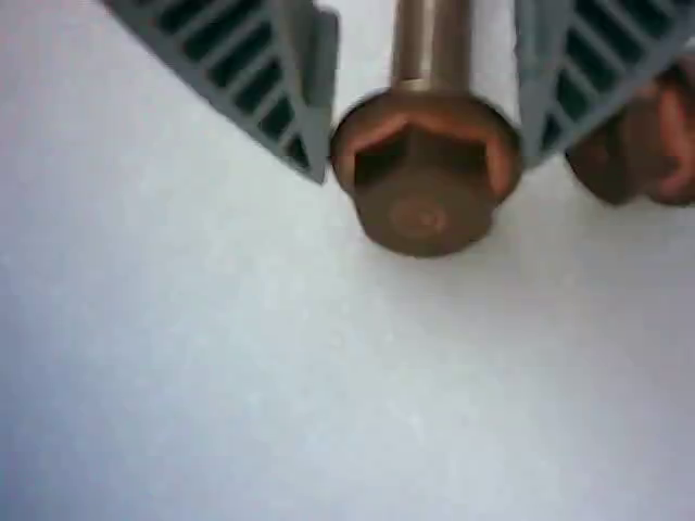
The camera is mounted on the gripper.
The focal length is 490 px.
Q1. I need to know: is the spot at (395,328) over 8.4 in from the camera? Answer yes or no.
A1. No.

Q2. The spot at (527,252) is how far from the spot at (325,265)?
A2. 2.4 in.

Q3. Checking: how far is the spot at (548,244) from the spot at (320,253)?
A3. 2.6 in.

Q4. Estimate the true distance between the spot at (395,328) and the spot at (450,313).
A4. 0.7 in.

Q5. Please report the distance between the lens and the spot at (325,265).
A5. 5.7 in.

